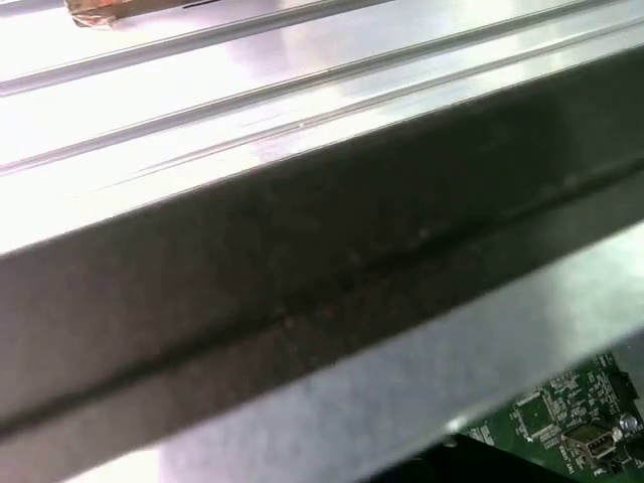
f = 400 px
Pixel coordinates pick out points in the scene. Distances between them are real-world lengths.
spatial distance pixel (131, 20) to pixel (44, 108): 2.4 inches
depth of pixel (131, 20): 7.8 inches
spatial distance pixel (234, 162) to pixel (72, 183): 2.9 inches
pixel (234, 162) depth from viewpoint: 7.7 inches
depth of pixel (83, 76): 7.5 inches
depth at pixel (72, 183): 7.2 inches
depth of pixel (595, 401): 7.3 inches
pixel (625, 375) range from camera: 7.4 inches
